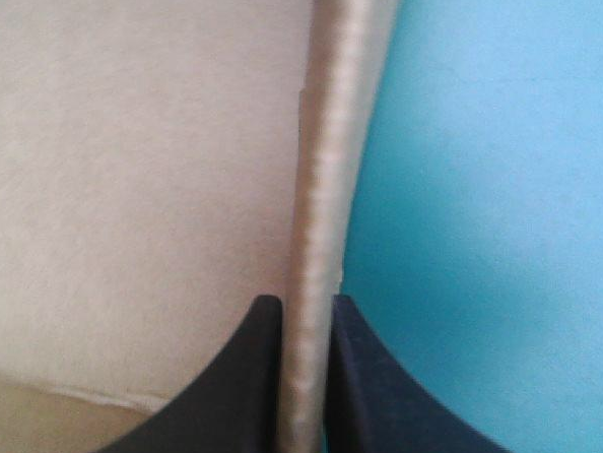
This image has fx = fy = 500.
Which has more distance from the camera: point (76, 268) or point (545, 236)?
Point (76, 268) is more distant.

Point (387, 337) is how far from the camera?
I'd estimate 16.7 centimetres.

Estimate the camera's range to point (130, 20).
Point (130, 20) sits about 16.8 centimetres away.

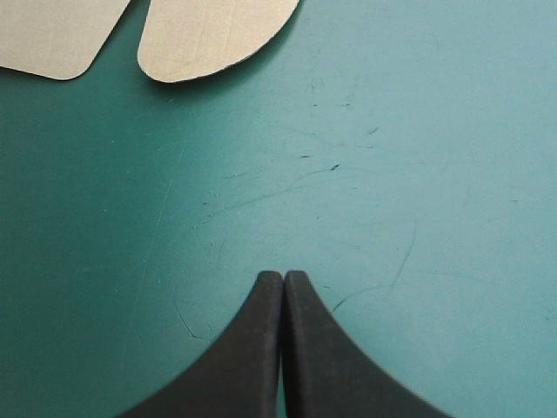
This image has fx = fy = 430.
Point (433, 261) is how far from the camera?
I'd estimate 23.8 centimetres.

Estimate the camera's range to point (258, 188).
Point (258, 188) sits about 25.2 centimetres away.

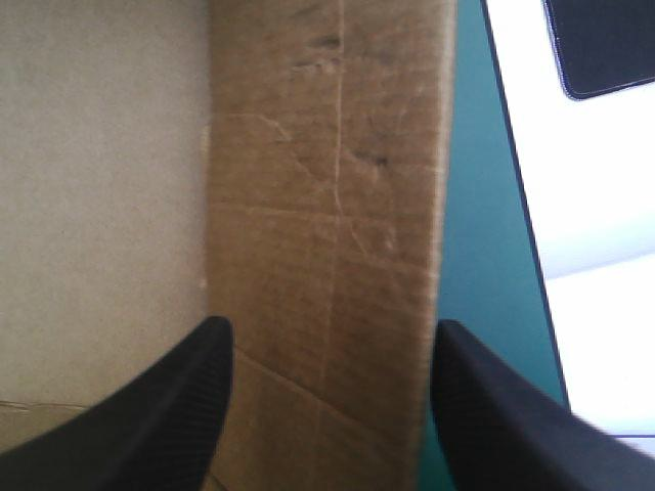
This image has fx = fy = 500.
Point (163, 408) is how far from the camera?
I'd estimate 7.9 centimetres.

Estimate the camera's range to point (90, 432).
Point (90, 432) sits about 7.2 centimetres away.

